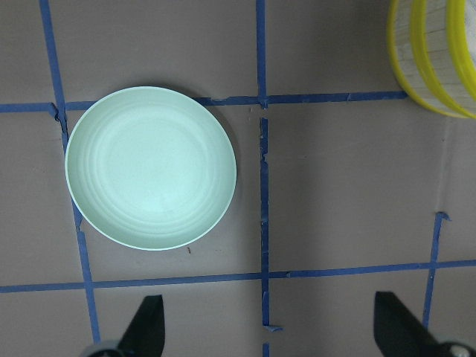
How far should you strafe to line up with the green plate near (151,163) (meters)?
0.124 m to the left

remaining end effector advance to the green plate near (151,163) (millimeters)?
About 273 mm

